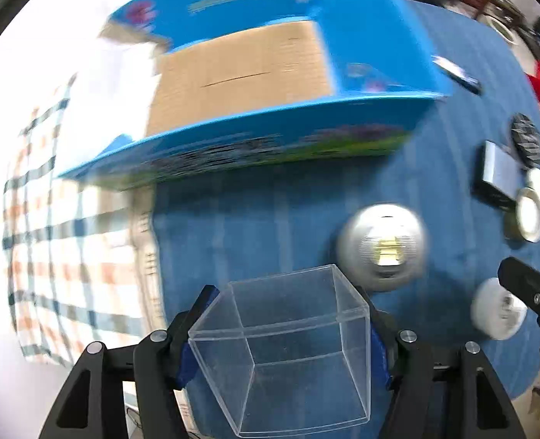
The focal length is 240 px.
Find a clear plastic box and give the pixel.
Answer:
(291, 354)

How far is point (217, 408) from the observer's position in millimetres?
248

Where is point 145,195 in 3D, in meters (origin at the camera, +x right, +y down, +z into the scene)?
(-0.175, -0.035, 0.299)

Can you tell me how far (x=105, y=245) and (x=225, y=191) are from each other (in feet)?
0.747

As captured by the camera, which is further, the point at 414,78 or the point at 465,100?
the point at 465,100

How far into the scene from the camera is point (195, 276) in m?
0.274

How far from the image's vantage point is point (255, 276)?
26.0 cm

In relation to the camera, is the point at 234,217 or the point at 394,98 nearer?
the point at 394,98

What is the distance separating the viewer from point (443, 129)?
0.236m

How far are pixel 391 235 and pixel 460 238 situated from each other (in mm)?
120

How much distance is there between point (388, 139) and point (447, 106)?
0.175 metres

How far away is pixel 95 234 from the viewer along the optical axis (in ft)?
1.045

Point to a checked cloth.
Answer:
(68, 252)

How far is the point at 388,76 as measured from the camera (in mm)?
176

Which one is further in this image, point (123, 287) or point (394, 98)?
point (123, 287)

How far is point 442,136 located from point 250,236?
0.280 meters

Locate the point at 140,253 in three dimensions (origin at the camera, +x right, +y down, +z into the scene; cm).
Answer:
(-18.2, 4.6, 29.4)

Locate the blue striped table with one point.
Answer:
(280,215)

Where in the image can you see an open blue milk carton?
(242, 80)

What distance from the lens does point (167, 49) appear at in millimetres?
260

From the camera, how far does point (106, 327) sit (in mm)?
298
